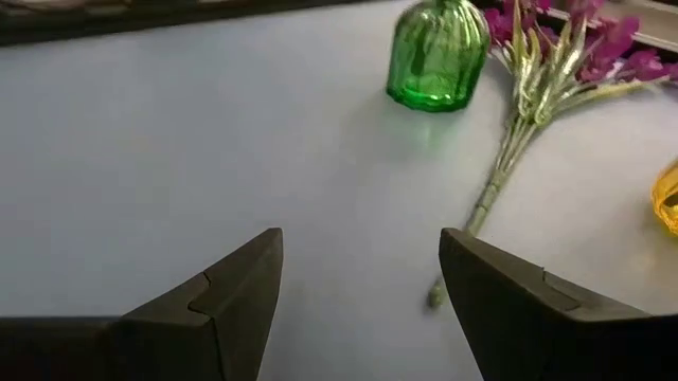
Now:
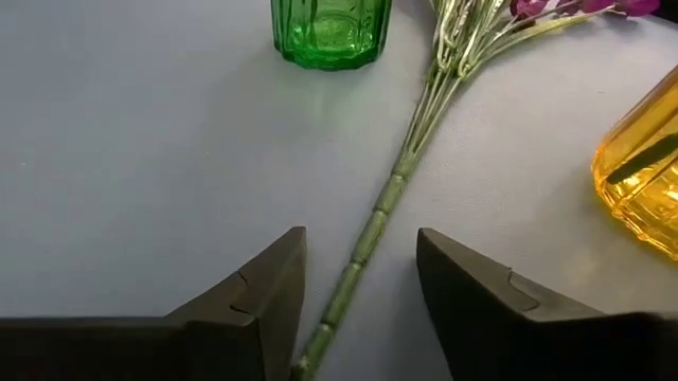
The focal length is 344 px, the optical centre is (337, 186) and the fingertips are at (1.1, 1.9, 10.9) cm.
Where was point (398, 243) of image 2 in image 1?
[493, 234]
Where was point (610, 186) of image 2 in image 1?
[668, 208]
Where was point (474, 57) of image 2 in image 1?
[547, 110]
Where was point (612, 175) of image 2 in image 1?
[669, 198]
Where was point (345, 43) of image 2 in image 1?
[444, 93]
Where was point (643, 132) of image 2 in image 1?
out of view
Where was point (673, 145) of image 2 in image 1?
out of view
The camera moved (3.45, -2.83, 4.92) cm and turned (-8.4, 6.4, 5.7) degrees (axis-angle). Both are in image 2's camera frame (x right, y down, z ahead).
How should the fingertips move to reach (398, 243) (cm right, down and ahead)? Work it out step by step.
In image 1: (493, 234)
Lens distortion: small
With the camera's turn undone = (493, 234) rotated by (8.4, -6.4, -5.7) degrees = (449, 169)
Shift in y = 169 − 243 = -74 px
Pixels from centre = 169 − 186 = -17 px
Depth = (focal length × move down − pixels from centre × move ahead) / shift = (344 × (-2.83) − (-17) × 4.92) / (-74) = (-973.52 − (-83.64)) / (-74) = -889.88 / (-74) = 12.0 cm
Right of the camera = (x − centre x) × depth / focal length = (398 − 337) × 12.0 / 344 = 2.1 cm
Down from the camera = (y − centre y) × depth / focal length = (243 − 186) × 12.0 / 344 = 2.0 cm
Offset = (right, down, depth) − fingertips = (2.1, 2.0, 12.0) − (1.1, 1.9, 10.9) = (1.0, 0.1, 1.1) cm
If I closed now, would that point be between the fingertips? maybe
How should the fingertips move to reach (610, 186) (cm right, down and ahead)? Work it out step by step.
In image 1: (668, 208)
Lens distortion: small
With the camera's turn undone = (668, 208) rotated by (8.4, -6.4, -5.7) degrees = (601, 129)
Shift in y = 129 − 186 = -57 px
Pixels from centre = 129 − 186 = -57 px
Depth = (focal length × move down − pixels from centre × move ahead) / shift = (344 × (-2.83) − (-57) × 4.92) / (-57) = (-973.52 − (-280.44)) / (-57) = -693.08 / (-57) = 12.2 cm
Right of the camera = (x − centre x) × depth / focal length = (610 − 337) × 12.2 / 344 = 9.7 cm
Down from the camera = (y − centre y) × depth / focal length = (186 − 186) × 12.2 / 344 = 0.0 cm
Offset = (right, down, depth) − fingertips = (9.7, 0.0, 12.2) − (1.1, 1.9, 10.9) = (8.6, -1.9, 1.3) cm
If I closed now, would that point be between the fingertips? no
